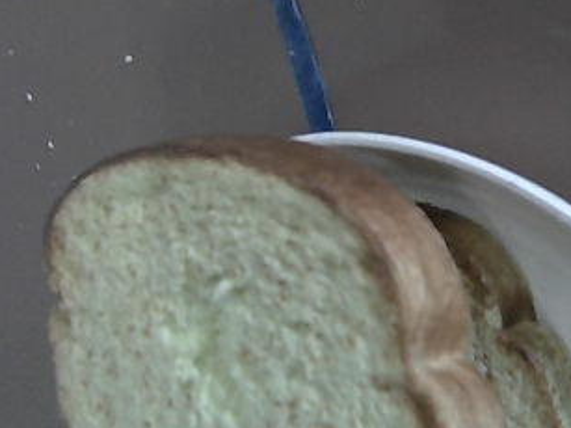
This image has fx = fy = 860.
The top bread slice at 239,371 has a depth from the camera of 16.3 centimeters.
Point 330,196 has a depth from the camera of 14.4 centimeters.
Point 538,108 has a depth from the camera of 20.8 centimeters.
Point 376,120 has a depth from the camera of 23.9 centimeters.
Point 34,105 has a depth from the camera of 33.1 centimeters.
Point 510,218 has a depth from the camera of 21.3 centimeters.
